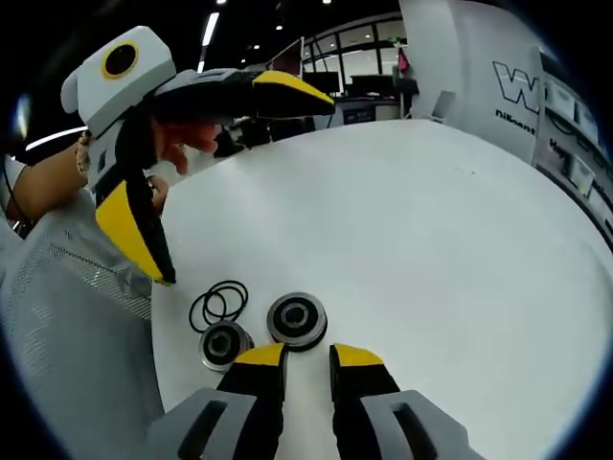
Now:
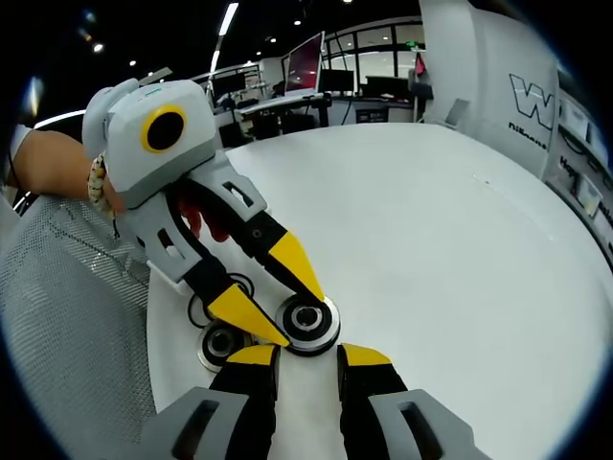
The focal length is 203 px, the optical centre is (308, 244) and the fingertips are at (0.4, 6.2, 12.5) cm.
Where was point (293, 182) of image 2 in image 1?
[282, 189]
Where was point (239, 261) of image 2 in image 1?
[233, 268]
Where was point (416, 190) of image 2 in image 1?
[401, 187]
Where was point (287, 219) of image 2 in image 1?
[277, 225]
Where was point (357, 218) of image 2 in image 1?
[343, 218]
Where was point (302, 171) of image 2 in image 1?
[290, 177]
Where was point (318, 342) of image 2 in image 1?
[305, 338]
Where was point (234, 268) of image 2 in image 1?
[228, 276]
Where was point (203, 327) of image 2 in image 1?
[203, 331]
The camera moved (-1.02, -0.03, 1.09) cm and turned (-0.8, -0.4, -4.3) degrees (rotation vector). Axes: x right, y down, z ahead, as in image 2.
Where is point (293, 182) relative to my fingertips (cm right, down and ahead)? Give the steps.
In image 1: (282, 189)
Lens distortion: small
Without the rotation = (282, 189) rotated by (0.8, 0.4, 4.3) degrees = (288, 184)
Shift in x = 288 − 293 = -5 px, too small to triangulate
Depth ≈ 29.1 cm
Right of the camera ≈ -2.2 cm
Down from the camera ≈ -9.2 cm
From the fingertips = (right, down, depth) − fingertips = (-2.2, -9.2, 29.1) − (0.4, 6.2, 12.5) = (-2.6, -15.4, 16.6) cm
Between the fingers? no
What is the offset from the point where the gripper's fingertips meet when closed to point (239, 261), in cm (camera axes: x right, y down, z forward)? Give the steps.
In image 1: (233, 268)
Lens distortion: small
Without the rotation = (233, 268) rotated by (0.8, 0.4, 4.3) degrees = (233, 259)
Shift in x = 233 − 239 = -6 px, too small to triangulate
Depth ≈ 18.6 cm
Right of the camera ≈ -6.6 cm
Down from the camera ≈ 1.6 cm
From the fingertips = (right, down, depth) − fingertips = (-6.6, 1.6, 18.6) − (0.4, 6.2, 12.5) = (-7.0, -4.6, 6.1) cm
Between the fingers? no
